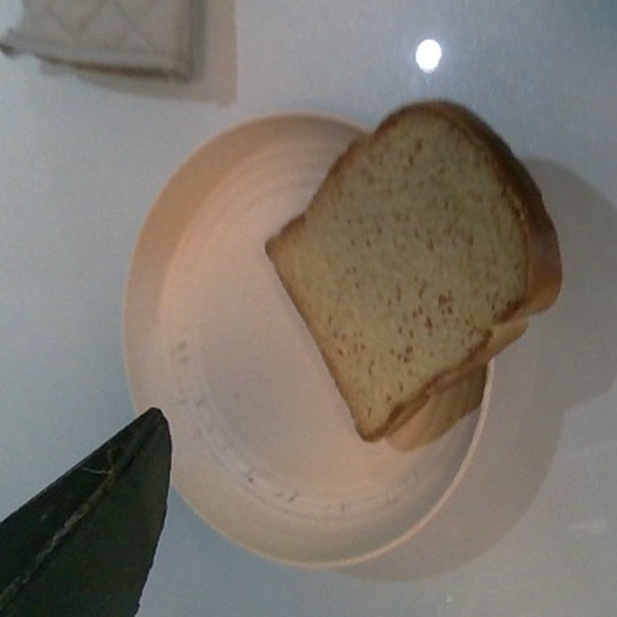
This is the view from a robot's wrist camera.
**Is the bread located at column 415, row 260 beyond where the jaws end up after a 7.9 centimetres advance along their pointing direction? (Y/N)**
Y.

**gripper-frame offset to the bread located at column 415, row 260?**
Left: 0.1 centimetres, down: 6.6 centimetres and forward: 17.7 centimetres.

